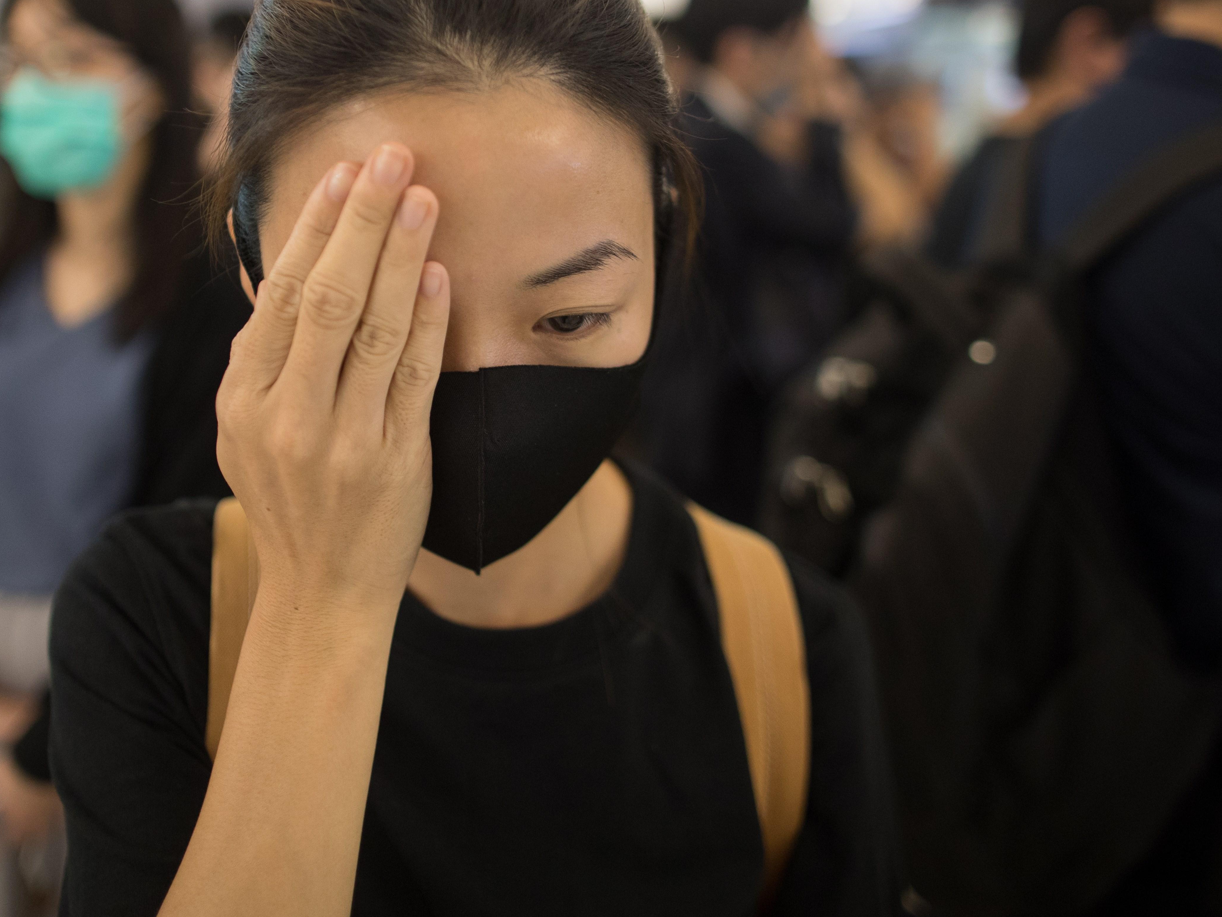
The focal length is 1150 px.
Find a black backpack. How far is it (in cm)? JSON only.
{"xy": [1008, 559], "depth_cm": 76.9}
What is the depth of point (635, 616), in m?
0.560
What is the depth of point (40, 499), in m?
0.821
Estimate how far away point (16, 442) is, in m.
0.834
